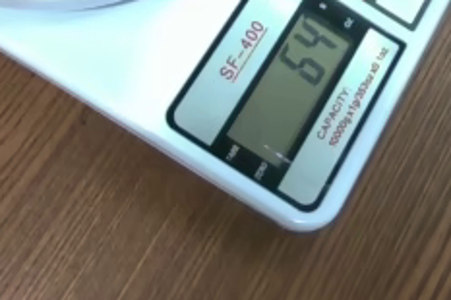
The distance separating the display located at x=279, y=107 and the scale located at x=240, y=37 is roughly 26 millimeters.
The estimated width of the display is 19 millimeters.
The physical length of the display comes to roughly 49 millimeters.
